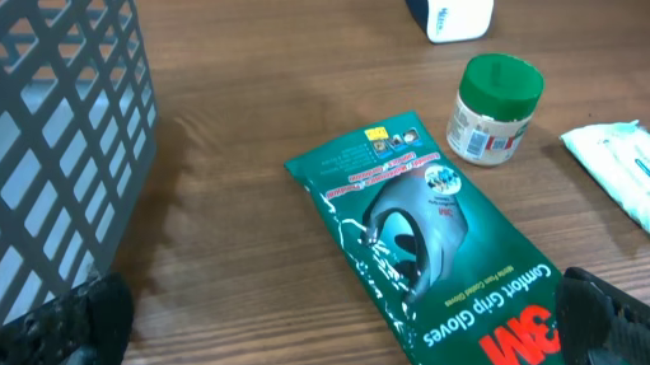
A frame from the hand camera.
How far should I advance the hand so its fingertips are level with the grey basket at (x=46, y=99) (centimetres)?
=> approx. 11.1 centimetres
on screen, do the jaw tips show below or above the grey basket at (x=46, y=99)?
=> below
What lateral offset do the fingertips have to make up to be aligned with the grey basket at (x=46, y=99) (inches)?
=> left 5.5 inches
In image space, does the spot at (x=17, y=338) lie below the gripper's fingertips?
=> yes
